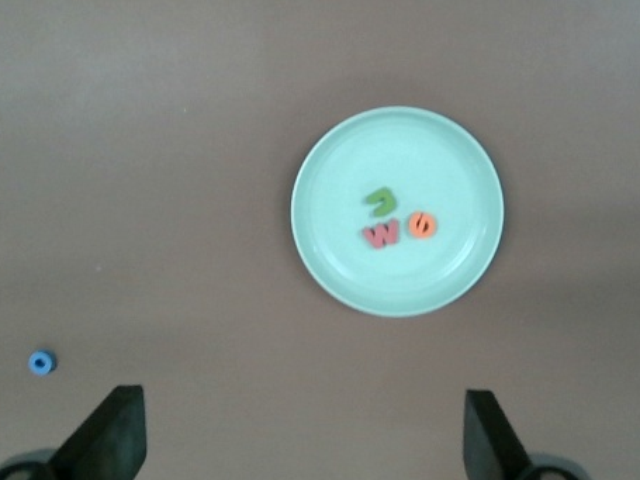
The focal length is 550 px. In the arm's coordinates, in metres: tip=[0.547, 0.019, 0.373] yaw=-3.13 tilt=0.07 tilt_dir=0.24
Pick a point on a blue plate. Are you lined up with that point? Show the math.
Blue plate: at (395, 197)
Going straight down, the gripper lands at: (355, 215)
Error right in the picture ~ 0.039 m
Error up in the picture ~ 0.017 m
Picture right, in the arm's axes = (cos(yaw), sin(yaw)) = (cos(-3.13), sin(-3.13)) = (-1.000, -0.012)
Picture up, in the arm's axes = (-sin(yaw), cos(yaw)) = (0.012, -1.000)
Move = error right * picture right + error up * picture up = 0.039 * (-1.000, -0.012) + 0.017 * (0.012, -1.000) = (-0.039, -0.017) m
Goal = tip + move = (0.547, 0.019) + (-0.039, -0.017) = (0.508, 0.002) m
Length of the move = sqrt((-0.039)**2 + (-0.017)**2) = 0.043 m
Lined up (within 0.02 m)? 0.043 >= 0.02, so no
